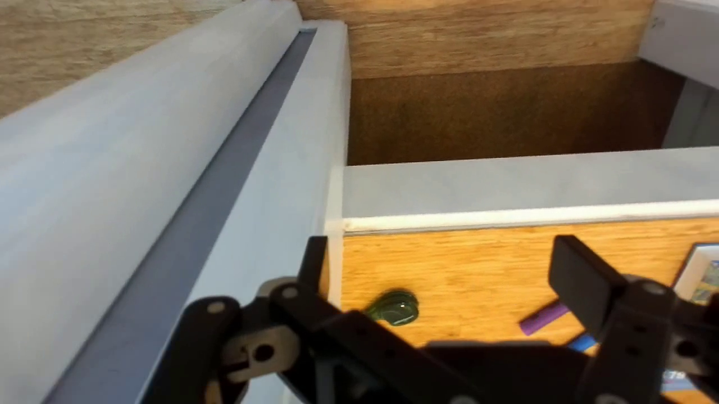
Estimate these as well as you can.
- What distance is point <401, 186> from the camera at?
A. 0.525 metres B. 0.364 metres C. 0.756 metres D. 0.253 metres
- A
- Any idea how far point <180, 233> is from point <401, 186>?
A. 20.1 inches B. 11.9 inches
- B
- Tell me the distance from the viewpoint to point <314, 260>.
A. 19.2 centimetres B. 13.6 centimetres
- B
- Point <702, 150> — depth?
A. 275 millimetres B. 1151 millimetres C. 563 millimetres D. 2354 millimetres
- C
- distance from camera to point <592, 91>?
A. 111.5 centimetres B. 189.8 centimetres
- A
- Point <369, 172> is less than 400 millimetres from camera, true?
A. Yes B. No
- B
